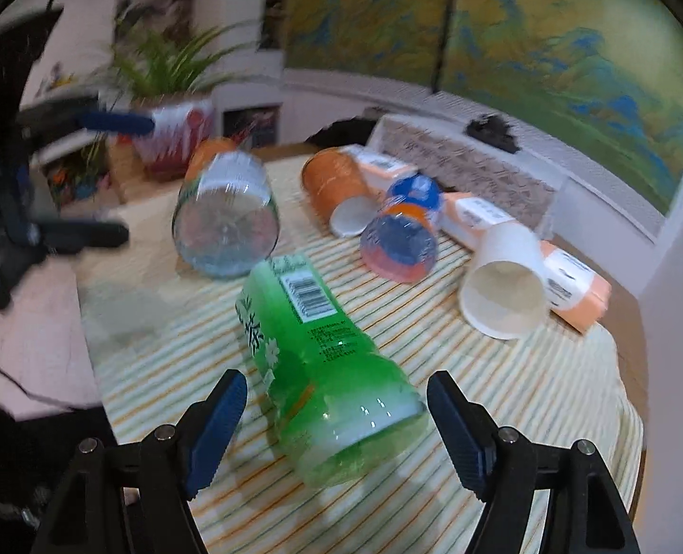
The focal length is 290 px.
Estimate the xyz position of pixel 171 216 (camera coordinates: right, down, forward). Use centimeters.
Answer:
(-19.8, -7.4, 29.6)

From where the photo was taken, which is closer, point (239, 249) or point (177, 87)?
point (239, 249)

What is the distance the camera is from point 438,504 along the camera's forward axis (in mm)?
118

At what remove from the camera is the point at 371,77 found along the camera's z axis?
5.434 ft

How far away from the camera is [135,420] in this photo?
12.8 centimetres

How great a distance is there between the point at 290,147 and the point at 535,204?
1.313 meters

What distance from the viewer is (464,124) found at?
1417 millimetres

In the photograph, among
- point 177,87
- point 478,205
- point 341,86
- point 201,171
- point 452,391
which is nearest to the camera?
point 452,391

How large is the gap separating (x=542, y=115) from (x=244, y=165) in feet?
5.238

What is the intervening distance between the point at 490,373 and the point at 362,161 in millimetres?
299

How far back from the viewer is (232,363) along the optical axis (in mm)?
174

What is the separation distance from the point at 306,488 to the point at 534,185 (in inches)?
37.71

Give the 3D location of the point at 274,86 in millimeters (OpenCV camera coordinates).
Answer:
(-613, -1797, 2252)

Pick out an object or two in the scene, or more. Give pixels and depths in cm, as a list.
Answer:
- green bottle (325, 375): 11.0 cm
- potted plant (168, 105): 33.4 cm
- orange paper cup (337, 190): 27.4 cm

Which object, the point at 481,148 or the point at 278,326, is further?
the point at 481,148

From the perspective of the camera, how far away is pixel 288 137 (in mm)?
2513

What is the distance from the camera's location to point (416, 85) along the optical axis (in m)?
1.484

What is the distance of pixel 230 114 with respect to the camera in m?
2.202
